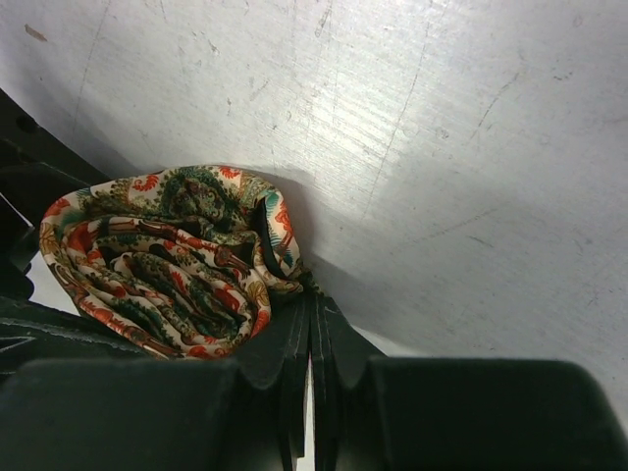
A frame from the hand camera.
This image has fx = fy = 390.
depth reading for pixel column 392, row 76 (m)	0.101
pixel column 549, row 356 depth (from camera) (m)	0.118
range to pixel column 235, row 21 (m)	0.114
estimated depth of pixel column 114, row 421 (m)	0.028
